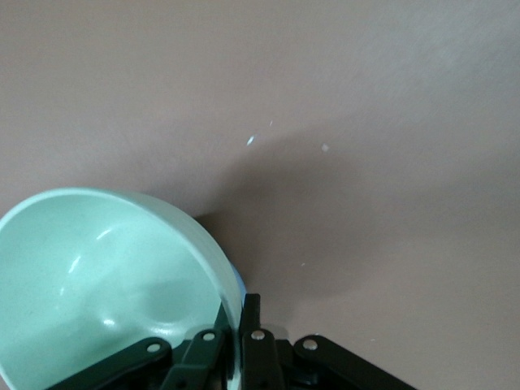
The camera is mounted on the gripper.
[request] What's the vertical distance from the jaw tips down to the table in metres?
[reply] 0.100 m
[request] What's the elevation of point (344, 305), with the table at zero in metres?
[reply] 0.000 m
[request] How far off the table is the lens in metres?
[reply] 0.241 m
